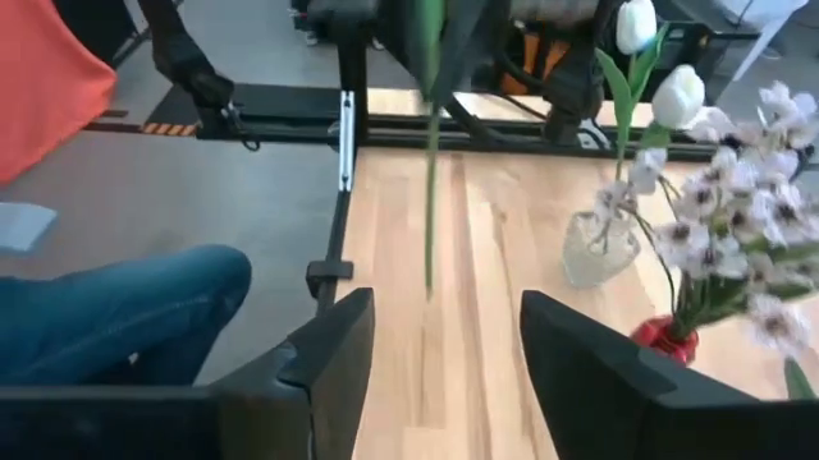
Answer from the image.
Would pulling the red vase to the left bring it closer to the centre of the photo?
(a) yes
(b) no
a

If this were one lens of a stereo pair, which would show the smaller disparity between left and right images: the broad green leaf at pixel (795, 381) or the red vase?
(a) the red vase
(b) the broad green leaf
a

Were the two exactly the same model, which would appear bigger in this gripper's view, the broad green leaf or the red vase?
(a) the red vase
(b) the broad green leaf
b

